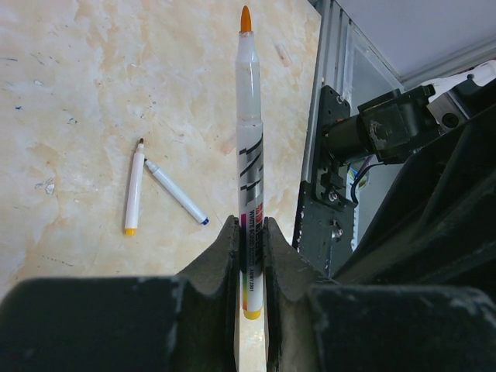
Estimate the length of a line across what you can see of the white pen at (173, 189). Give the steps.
Actual size ≈ 8.4 cm
Edges: (145, 160), (206, 223)
Size in the image = √((206 - 145)² + (223 - 160)²) = 88 px
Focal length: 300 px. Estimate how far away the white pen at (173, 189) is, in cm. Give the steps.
Distance from the camera = focal length × actual size / size in the image = 300 × 8.4 / 88 = 28.6 cm
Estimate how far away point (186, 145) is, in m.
0.31
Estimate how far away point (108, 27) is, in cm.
27.9
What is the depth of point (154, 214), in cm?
27.4
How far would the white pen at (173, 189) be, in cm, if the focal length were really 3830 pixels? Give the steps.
Distance from the camera = focal length × actual size / size in the image = 3830 × 8.4 / 88 = 365.6 cm
